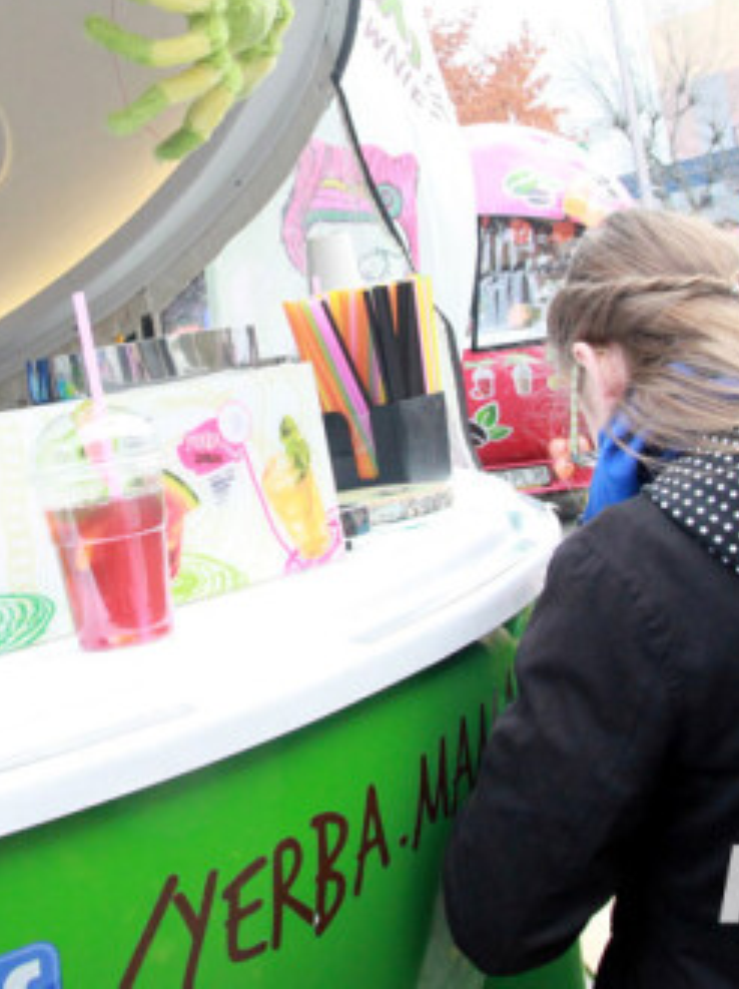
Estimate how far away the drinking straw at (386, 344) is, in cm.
148.6
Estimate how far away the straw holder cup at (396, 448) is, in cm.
151.3
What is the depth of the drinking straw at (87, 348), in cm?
110.4
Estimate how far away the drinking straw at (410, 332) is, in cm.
149.5
